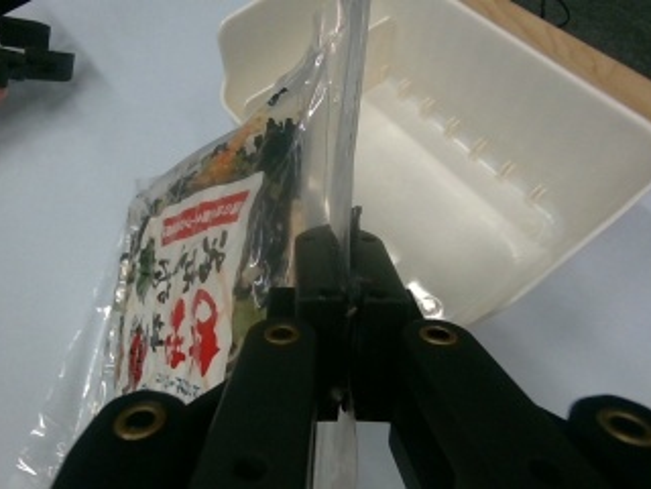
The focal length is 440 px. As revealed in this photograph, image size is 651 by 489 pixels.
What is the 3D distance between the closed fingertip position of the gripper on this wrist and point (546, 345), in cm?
21.5

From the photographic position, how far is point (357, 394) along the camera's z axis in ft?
0.275

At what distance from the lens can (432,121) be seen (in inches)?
13.46

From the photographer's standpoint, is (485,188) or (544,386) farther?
(485,188)

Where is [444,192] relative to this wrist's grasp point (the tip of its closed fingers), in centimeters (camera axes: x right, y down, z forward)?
(8.4, -4.5, 20.7)

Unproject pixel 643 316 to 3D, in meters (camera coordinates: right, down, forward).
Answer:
(0.191, 0.044, 0.281)

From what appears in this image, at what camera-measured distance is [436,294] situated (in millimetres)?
288

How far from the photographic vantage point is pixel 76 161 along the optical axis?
342mm

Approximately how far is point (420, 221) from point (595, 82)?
0.690 feet

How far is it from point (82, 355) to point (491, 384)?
0.930ft

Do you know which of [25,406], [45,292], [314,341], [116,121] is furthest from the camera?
[116,121]

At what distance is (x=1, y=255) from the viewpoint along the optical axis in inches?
12.09

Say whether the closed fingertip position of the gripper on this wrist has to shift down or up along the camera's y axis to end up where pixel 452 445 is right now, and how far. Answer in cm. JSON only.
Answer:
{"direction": "down", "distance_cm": 1.7}

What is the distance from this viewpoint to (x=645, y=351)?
272 mm

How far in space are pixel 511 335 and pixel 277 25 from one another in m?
0.251

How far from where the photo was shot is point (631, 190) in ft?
0.767

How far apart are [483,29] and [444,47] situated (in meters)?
0.033

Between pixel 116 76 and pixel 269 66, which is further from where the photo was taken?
pixel 116 76

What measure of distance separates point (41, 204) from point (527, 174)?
35.5 cm

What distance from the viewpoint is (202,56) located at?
0.390 metres

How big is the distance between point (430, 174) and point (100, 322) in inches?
9.91

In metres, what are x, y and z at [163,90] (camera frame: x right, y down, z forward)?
(-0.141, -0.133, 0.372)

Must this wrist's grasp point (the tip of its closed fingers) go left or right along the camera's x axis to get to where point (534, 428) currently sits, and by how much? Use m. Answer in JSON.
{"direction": "right", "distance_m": 0.026}

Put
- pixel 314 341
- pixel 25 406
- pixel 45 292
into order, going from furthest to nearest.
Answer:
1. pixel 45 292
2. pixel 25 406
3. pixel 314 341

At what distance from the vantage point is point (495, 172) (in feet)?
1.053

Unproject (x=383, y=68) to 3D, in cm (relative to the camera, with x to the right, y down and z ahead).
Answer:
(4.4, -13.6, 34.5)
